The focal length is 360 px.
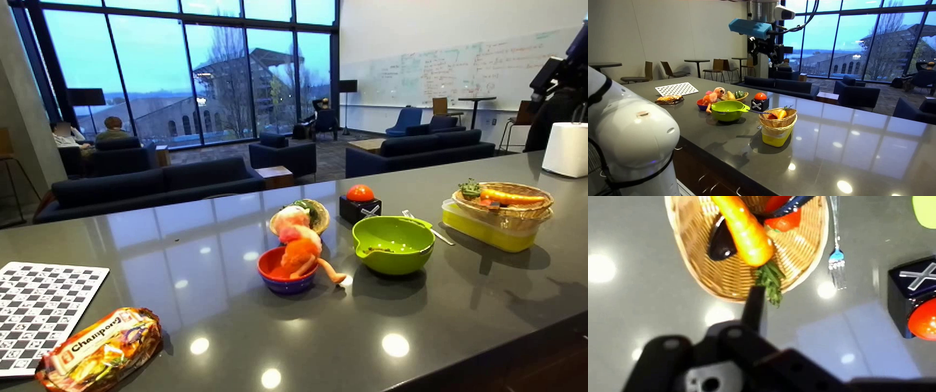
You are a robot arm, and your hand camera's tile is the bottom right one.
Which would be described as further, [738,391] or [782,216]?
[782,216]

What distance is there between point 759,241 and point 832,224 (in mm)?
126

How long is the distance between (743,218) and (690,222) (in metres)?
0.072

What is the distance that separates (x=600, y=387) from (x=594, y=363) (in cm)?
6.6

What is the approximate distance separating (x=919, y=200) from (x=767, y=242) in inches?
8.14

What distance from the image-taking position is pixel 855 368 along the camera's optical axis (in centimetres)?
77.3

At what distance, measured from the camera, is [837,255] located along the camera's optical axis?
22.05 inches

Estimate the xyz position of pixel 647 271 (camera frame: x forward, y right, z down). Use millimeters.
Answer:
(565, -173, -36)

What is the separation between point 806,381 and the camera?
88mm

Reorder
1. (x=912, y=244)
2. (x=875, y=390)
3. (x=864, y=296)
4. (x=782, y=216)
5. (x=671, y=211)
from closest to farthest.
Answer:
1. (x=875, y=390)
2. (x=671, y=211)
3. (x=782, y=216)
4. (x=912, y=244)
5. (x=864, y=296)

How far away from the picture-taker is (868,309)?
655 millimetres

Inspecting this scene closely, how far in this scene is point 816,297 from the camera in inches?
24.35

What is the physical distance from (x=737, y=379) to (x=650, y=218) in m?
0.436

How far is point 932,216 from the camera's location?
0.445 m

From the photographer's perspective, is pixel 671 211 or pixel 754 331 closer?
pixel 754 331

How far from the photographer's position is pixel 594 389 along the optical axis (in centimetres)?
72.4

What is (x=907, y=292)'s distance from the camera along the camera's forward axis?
22.22 inches

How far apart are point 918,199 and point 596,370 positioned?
617 millimetres

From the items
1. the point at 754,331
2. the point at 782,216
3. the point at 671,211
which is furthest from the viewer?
the point at 782,216

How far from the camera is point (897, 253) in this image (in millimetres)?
577

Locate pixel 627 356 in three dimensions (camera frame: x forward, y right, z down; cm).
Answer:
(67.6, -23.9, 11.1)

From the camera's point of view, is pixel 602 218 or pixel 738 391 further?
pixel 602 218

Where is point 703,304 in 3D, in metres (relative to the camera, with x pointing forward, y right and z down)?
(0.608, -0.096, 0.016)
